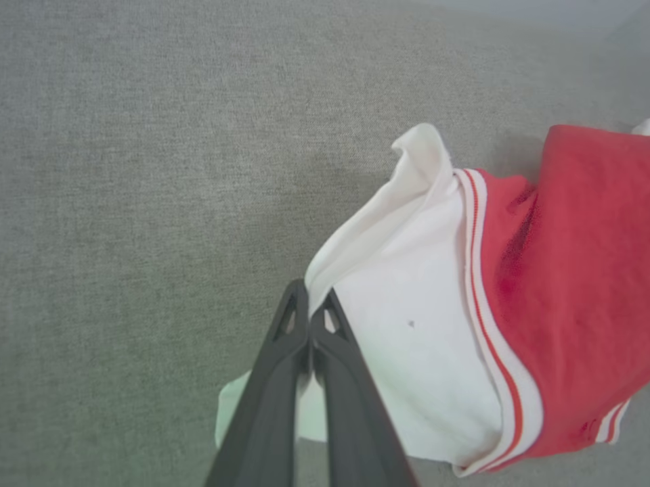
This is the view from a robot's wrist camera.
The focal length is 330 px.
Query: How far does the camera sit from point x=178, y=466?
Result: 0.134 m
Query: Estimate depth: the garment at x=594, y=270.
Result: 0.168 m
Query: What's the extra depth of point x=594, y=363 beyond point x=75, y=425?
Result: 0.020 m
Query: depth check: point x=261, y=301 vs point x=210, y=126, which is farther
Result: point x=210, y=126
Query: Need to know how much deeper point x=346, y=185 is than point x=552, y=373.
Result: 0.053 m
